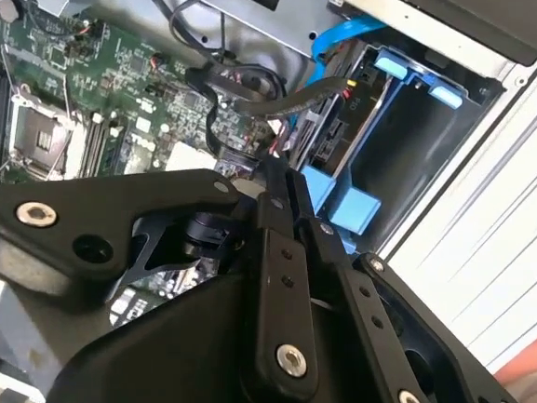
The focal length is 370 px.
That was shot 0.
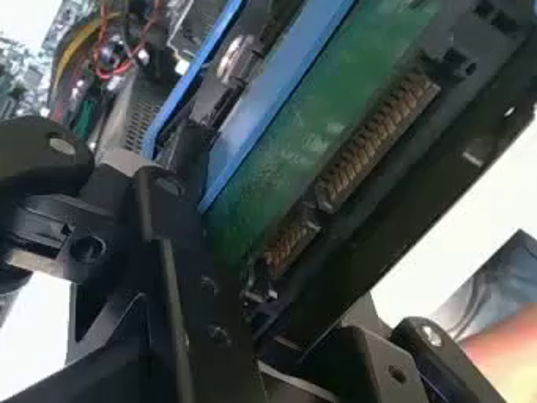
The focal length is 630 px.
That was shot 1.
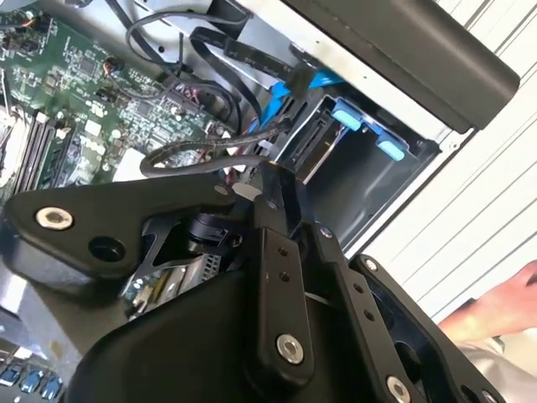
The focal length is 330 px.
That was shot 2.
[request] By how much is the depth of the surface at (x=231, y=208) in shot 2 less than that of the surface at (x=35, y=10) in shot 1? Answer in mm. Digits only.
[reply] 298
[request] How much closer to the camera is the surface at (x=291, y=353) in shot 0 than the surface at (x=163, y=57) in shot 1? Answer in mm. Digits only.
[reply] 324
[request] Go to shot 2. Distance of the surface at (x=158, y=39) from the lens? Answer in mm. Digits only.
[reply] 299
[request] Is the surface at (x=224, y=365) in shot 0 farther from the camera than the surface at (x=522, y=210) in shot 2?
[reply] no
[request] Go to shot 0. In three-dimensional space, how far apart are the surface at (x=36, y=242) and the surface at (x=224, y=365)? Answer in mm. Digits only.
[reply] 40
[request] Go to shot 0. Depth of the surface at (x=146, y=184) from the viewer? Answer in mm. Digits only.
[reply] 94
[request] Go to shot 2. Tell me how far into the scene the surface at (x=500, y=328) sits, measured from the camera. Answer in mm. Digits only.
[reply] 529
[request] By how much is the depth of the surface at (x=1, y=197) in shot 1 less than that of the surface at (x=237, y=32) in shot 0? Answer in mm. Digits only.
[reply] 233
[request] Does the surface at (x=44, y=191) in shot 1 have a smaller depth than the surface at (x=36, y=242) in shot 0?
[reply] no
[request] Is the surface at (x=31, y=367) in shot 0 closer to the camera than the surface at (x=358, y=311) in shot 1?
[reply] yes
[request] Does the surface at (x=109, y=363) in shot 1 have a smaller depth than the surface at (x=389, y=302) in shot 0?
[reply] yes
